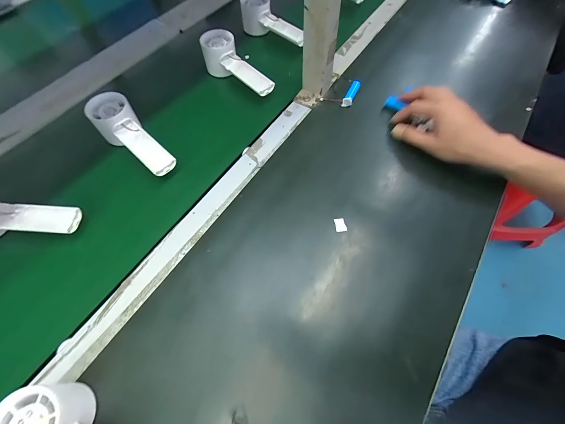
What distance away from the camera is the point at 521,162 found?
0.354m

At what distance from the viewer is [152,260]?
341 millimetres

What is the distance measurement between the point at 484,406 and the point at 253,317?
38.0cm

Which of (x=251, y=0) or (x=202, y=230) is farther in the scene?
(x=251, y=0)

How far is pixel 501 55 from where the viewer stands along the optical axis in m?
0.674

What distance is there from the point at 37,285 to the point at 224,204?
343mm

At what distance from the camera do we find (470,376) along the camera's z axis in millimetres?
398

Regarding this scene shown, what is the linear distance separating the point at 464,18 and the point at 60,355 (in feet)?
3.019

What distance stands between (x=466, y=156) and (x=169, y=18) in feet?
2.069

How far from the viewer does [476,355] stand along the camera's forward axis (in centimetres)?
41.6

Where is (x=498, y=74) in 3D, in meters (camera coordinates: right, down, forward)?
(0.541, -0.343, 0.698)

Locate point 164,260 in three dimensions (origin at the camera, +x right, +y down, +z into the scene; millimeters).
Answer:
(-144, 60, 342)

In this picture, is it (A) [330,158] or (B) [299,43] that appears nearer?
(A) [330,158]

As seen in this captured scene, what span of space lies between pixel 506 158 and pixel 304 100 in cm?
29.8

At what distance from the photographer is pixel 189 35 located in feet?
1.936

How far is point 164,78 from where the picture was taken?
0.685m

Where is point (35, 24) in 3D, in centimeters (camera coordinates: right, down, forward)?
(-62.2, -47.3, 70.4)

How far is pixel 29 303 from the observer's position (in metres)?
0.434

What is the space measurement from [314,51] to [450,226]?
0.384 metres

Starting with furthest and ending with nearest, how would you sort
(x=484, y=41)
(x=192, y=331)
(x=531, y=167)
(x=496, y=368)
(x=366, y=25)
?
(x=484, y=41), (x=366, y=25), (x=192, y=331), (x=496, y=368), (x=531, y=167)

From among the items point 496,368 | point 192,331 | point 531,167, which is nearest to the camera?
point 531,167

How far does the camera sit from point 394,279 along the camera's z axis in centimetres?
57.5

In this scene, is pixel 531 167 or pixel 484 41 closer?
pixel 531 167
